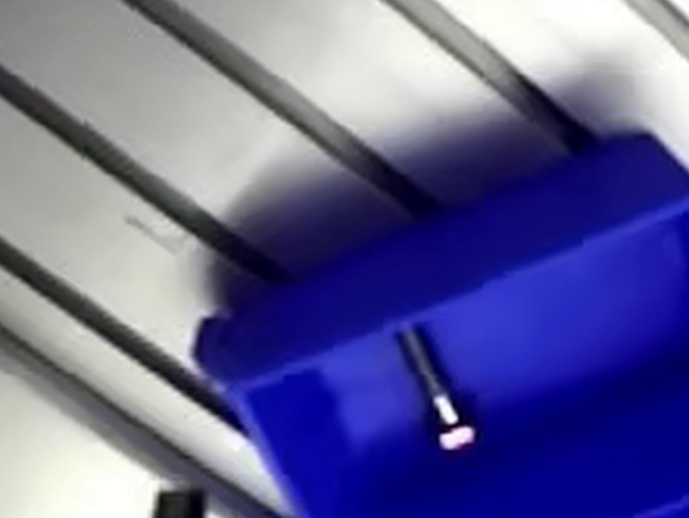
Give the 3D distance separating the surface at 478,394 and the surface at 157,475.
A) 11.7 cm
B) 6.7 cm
A
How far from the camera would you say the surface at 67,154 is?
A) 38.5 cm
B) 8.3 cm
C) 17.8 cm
A
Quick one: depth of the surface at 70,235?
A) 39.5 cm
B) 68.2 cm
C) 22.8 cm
A
